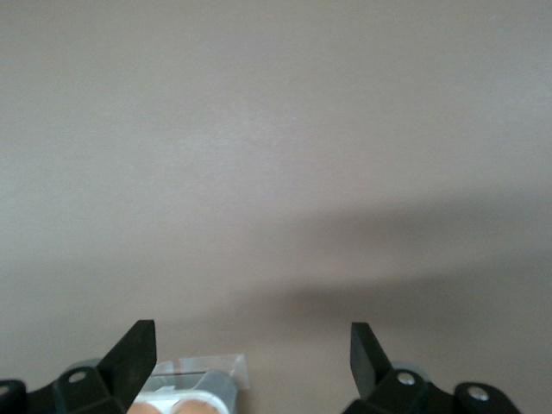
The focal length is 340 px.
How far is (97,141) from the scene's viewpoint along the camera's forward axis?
0.272 meters

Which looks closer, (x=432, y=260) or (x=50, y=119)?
(x=432, y=260)

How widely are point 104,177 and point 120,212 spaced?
0.032 metres

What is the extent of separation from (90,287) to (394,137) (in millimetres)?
276

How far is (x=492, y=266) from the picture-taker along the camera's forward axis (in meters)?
0.244

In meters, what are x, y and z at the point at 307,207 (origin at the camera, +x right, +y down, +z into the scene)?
(0.022, -0.001, 0.257)

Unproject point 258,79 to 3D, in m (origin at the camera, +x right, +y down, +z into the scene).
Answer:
(-0.015, -0.098, 0.253)

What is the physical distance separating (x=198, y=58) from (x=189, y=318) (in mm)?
209

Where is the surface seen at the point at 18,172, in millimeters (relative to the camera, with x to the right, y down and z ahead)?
(-222, -31, 283)

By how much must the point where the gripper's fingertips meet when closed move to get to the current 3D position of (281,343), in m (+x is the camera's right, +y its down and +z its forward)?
(0.014, 0.049, 0.103)

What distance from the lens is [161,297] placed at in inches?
10.89

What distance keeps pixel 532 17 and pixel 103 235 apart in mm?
360

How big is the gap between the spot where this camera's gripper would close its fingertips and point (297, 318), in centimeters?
10.8

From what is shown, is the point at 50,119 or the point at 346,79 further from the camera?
the point at 50,119

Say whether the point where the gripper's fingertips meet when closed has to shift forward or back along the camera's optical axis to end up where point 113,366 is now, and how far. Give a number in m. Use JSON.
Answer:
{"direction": "back", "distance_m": 0.051}

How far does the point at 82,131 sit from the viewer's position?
27.3 centimetres

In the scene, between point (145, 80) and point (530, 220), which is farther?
point (145, 80)

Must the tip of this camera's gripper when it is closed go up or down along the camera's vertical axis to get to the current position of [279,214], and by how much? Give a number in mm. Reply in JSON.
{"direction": "up", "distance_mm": 55}

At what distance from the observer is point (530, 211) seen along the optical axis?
9.38 inches

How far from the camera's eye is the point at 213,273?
0.270m

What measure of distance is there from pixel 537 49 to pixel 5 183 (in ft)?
1.403

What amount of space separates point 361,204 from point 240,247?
100mm

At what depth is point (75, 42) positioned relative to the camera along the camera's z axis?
10.54 inches

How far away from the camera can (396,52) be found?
0.788 ft

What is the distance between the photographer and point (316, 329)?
0.863 feet
